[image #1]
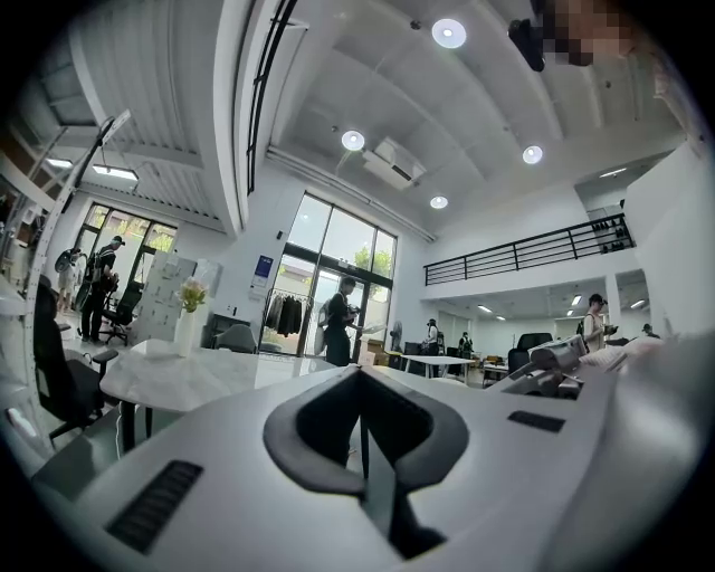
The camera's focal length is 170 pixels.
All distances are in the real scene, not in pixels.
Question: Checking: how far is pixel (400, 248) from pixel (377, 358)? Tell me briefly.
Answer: That's roughly 3.68 m.

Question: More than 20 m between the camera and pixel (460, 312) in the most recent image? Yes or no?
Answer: No.

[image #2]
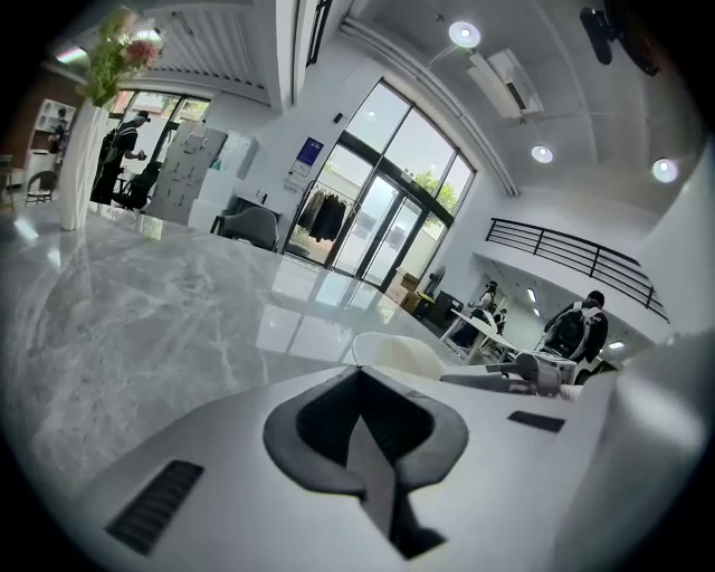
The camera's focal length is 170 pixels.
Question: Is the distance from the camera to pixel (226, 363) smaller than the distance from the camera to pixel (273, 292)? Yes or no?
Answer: Yes.

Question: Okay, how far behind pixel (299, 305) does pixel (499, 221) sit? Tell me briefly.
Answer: Looks like 3.72 m.

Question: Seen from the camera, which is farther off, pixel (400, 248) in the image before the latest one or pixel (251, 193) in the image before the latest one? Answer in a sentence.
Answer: It would be pixel (400, 248) in the image before the latest one.

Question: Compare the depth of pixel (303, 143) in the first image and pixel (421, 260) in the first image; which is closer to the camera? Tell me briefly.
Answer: Pixel (303, 143) in the first image, I think.

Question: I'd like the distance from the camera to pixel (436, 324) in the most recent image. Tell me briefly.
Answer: 4.15 m, roughly.

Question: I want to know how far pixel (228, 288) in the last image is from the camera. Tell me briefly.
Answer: It's roughly 0.25 m from the lens.

